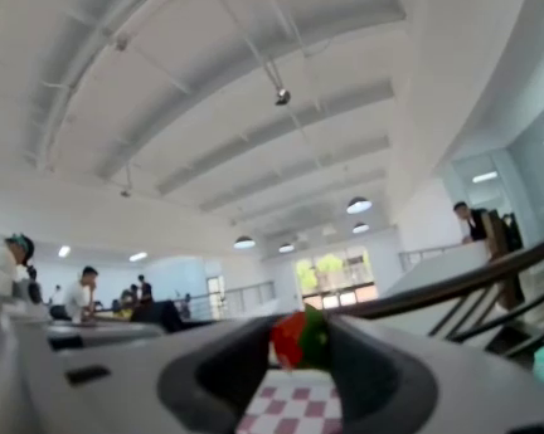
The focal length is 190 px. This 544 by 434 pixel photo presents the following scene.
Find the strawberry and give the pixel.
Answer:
(301, 340)

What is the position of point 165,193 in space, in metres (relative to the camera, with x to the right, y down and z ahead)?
(-2.728, -0.625, 4.622)

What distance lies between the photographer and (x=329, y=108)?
10.049 ft

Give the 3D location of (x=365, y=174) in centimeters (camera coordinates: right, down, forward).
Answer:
(273.7, -130.0, 511.5)

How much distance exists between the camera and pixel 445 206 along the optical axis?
8.225 feet

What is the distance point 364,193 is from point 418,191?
2.35 m

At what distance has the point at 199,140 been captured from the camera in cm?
349.5

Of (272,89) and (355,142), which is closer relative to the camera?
(272,89)

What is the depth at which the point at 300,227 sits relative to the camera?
6.29 m

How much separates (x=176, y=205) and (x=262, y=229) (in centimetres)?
290.9

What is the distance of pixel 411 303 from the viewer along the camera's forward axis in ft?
1.71

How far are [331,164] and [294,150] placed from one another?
1.00 m

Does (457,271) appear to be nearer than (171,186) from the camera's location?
Yes

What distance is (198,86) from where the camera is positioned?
2.39 meters

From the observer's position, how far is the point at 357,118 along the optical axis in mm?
3288

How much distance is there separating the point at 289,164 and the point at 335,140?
127.1 centimetres

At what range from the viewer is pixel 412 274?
5.427 feet

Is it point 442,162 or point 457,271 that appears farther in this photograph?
point 442,162
